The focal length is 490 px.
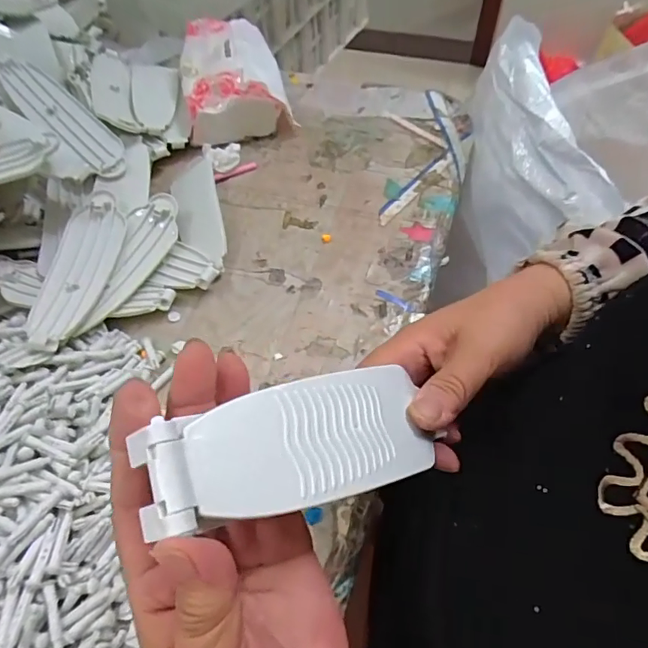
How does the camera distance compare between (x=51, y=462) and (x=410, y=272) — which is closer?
(x=51, y=462)

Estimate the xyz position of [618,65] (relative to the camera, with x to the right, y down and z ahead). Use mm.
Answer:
(644, -567, 1062)

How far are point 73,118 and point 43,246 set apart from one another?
138 millimetres

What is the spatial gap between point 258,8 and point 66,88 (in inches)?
17.11

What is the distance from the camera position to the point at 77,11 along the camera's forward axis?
61.2 centimetres

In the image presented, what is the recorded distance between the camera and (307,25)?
964 millimetres

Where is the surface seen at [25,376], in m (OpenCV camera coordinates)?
(-0.220, 0.039, 0.359)

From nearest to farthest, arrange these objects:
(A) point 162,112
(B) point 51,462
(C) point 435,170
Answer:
(B) point 51,462
(C) point 435,170
(A) point 162,112

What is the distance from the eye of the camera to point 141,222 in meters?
0.446

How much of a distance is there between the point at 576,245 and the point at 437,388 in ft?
0.476

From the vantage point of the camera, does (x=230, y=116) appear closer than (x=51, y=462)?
No

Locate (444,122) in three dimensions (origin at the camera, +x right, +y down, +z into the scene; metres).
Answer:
(0.137, -0.229, 0.552)

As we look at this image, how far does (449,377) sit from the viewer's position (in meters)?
0.244

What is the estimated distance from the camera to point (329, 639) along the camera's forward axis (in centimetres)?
19.4

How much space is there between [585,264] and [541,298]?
0.040m

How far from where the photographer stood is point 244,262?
0.455 meters

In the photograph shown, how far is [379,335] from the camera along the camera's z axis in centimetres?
40.1

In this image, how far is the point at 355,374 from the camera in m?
0.217

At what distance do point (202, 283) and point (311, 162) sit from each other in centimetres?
19.9

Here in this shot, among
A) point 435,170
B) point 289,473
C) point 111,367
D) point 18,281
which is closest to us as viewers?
point 289,473

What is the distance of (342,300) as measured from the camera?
0.424m

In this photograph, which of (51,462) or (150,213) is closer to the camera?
(51,462)

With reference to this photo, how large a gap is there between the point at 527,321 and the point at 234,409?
178 millimetres
